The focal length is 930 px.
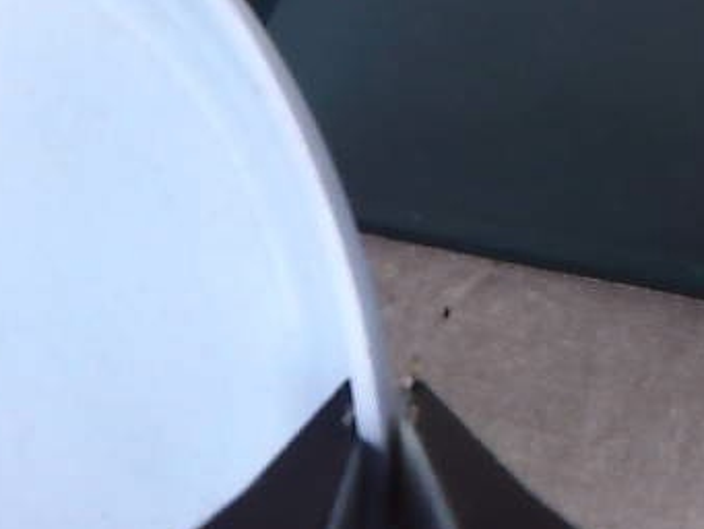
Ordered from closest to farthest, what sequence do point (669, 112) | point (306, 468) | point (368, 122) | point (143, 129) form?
point (306, 468) < point (143, 129) < point (669, 112) < point (368, 122)

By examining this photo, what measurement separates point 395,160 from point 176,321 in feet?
0.73

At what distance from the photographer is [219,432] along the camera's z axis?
0.18m

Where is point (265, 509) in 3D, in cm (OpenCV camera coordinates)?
(-0.9, 2.4, 9.4)

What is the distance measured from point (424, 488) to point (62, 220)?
0.371ft

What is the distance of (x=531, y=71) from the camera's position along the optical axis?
38.5cm

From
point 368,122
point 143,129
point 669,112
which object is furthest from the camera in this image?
point 368,122

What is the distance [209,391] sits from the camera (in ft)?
0.58

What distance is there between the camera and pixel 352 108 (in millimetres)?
405

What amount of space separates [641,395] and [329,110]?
0.587 ft

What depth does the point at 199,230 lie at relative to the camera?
171 mm

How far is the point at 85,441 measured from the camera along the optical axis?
0.20 m

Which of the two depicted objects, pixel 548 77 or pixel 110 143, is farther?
pixel 548 77

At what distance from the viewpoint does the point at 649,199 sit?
13.78 inches

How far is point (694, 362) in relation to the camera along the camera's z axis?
1.076 ft

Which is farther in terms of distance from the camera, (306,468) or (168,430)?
(168,430)

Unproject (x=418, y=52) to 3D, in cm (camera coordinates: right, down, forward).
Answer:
(2.9, -9.4, 40.6)

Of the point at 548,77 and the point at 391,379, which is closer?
the point at 391,379

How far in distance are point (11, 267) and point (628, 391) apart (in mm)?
220

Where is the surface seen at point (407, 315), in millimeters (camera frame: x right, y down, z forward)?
(22, 20, 366)

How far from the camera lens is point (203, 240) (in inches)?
6.73

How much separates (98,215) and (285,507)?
104 millimetres

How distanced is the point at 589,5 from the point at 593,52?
0.02 metres
